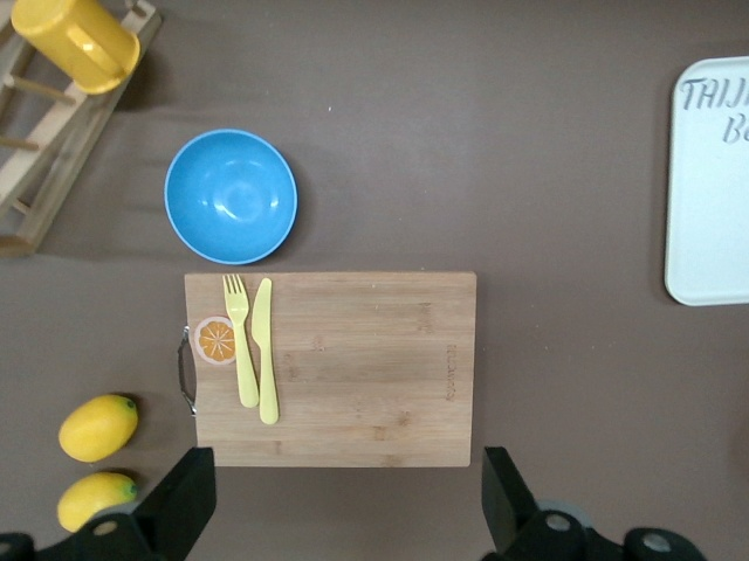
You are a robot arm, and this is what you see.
In the tool frame, the blue bowl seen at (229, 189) is offset from the fingertips by 0.151 m to the left, 0.137 m up and 0.340 m forward.
The left/right gap between the gripper fingers and the orange seen at (214, 333) measures 0.177 m to the left.
Along the tool axis, the orange seen at (214, 333) sits beyond the tool tip by 0.351 m.
